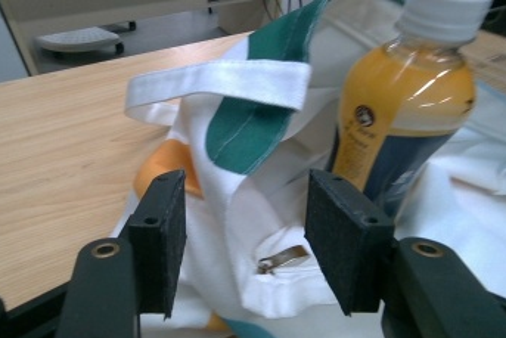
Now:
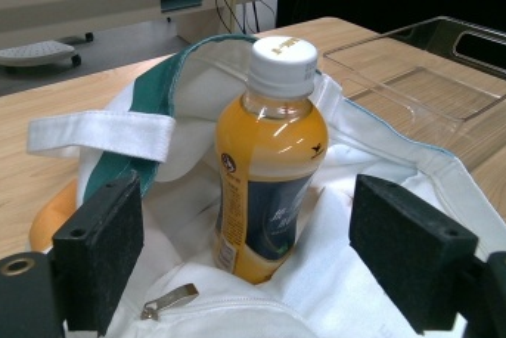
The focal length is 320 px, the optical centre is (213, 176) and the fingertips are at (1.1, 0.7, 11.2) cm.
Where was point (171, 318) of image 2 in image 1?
[288, 275]
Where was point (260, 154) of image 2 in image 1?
[408, 104]
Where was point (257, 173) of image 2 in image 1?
[400, 126]
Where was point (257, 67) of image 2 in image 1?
[421, 6]
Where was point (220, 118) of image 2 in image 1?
[351, 71]
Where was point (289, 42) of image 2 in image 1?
out of view
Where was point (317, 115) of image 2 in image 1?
[468, 69]
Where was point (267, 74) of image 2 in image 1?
[434, 14]
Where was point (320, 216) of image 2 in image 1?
[427, 190]
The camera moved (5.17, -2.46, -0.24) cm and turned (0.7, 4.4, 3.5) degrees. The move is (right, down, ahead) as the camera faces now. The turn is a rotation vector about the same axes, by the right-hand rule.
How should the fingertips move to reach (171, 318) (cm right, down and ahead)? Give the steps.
Match in image 1: (288, 275)
Lens distortion: small
Corrected for the turn = (288, 275) rotated by (-0.7, -4.4, -3.5) degrees = (269, 274)
Disparity in x = 269 - 171 = 98 px
Pixels from centre = 269 - 213 = 56 px
Depth = (focal length * move right - pixels from centre * move ahead) / disparity = (320 * 5.17 - 56 * (-0.24)) / 98 = (1654.4 - (-13.44)) / 98 = 1667.84 / 98 = 17.0 cm
Right of the camera = (x - centre x) * depth / focal length = (171 - 213) * 17.0 / 320 = -2.2 cm
Down from the camera = (y - centre y) * depth / focal length = (318 - 176) * 17.0 / 320 = 7.5 cm
From the fingertips = (right, down, depth) - fingertips = (-2.2, 7.5, 17.0) - (1.1, 0.7, 11.2) = (-3.3, 6.8, 5.8) cm
Between the fingers? no
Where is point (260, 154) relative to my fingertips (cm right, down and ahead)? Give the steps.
Match in image 1: (408, 104)
Lens distortion: small
Corrected for the turn = (408, 104) rotated by (-0.7, -4.4, -3.5) degrees = (371, 100)
Disparity in x = 371 - 260 = 111 px
Pixels from centre = 371 - 213 = 158 px
Depth = (focal length * move right - pixels from centre * move ahead) / disparity = (320 * 5.17 - 158 * (-0.24)) / 111 = (1654.4 - (-37.92)) / 111 = 1692.32 / 111 = 15.2 cm
Right of the camera = (x - centre x) * depth / focal length = (260 - 213) * 15.2 / 320 = 2.2 cm
Down from the camera = (y - centre y) * depth / focal length = (154 - 176) * 15.2 / 320 = -1.0 cm
From the fingertips = (right, down, depth) - fingertips = (2.2, -1.0, 15.2) - (1.1, 0.7, 11.2) = (1.1, -1.7, 4.0) cm
Between the fingers? no
